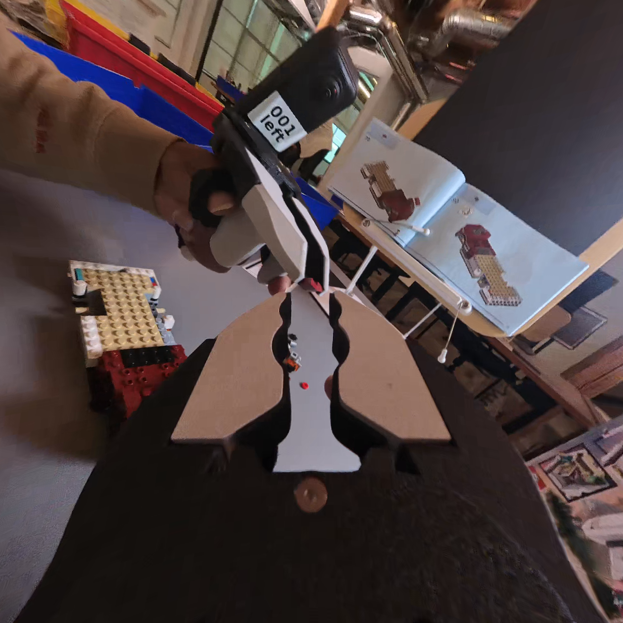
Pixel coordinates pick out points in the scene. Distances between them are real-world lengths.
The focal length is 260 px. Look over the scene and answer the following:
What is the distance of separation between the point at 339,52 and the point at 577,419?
66.81 inches

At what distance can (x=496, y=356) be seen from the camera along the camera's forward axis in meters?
1.51

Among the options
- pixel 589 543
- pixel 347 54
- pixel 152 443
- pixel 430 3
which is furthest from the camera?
pixel 430 3

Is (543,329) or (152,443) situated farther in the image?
(543,329)

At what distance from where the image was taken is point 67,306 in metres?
0.21

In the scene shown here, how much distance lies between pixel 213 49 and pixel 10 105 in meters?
6.63

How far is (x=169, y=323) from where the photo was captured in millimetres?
235

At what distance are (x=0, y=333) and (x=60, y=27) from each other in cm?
107.1

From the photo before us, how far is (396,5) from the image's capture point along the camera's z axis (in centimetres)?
337.9

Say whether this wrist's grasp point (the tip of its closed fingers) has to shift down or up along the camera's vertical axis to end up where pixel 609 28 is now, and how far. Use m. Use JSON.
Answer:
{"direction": "up", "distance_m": 0.361}

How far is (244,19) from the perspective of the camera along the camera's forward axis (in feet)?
16.40

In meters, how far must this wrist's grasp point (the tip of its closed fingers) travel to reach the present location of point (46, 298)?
0.22

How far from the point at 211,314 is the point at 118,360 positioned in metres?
0.13

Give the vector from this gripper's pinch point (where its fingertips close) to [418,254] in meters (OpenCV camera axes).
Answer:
(0.160, -0.077, 0.245)

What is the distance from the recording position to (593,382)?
1.86 meters

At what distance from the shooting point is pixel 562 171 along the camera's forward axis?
344 mm

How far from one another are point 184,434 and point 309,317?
0.36 meters

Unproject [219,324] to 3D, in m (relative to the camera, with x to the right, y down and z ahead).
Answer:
(-0.104, 0.015, 0.296)

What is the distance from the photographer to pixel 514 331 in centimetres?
34.7

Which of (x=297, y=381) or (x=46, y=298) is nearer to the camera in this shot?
(x=46, y=298)

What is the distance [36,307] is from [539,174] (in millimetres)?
568

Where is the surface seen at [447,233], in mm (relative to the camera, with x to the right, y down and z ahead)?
(198, -113, 380)

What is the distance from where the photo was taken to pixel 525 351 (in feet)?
5.25

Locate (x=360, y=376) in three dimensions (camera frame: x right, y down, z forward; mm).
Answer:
(15, 20, 80)

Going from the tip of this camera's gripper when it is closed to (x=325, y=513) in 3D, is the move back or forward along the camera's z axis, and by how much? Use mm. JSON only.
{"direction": "back", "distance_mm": 97}

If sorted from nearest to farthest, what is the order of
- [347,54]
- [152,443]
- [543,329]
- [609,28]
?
1. [152,443]
2. [347,54]
3. [609,28]
4. [543,329]

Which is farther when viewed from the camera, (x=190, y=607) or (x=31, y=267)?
(x=31, y=267)
